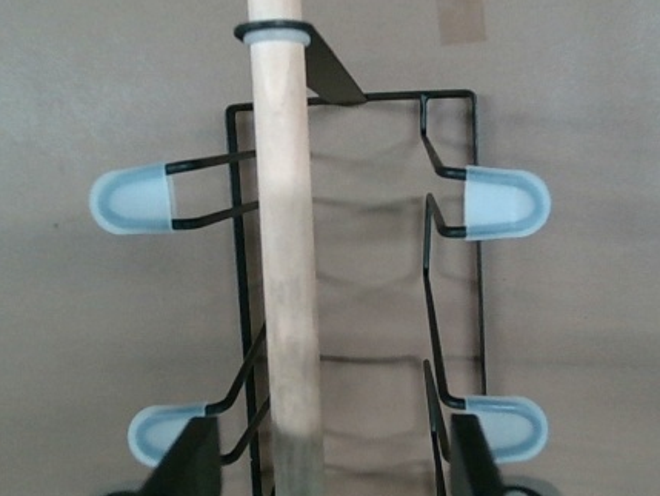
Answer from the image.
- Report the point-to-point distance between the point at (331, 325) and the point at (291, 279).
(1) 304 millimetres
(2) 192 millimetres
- 2
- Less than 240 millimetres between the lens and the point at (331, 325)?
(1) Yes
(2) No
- 2
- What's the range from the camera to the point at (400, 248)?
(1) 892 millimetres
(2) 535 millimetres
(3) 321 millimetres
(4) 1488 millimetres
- 3
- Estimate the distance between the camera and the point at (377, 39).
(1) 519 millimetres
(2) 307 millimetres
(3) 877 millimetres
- 2
